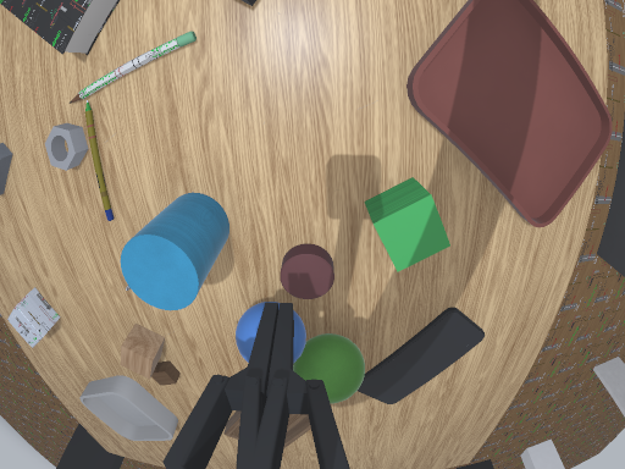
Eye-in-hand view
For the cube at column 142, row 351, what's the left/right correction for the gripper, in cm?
17.2 cm left.
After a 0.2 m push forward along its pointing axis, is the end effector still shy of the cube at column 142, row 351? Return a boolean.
False
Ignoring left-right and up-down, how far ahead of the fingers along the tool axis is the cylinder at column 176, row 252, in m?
~0.020 m.
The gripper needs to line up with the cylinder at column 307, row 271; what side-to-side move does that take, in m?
0.013 m right.
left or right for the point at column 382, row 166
Right.
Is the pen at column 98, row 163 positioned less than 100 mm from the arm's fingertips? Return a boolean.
False
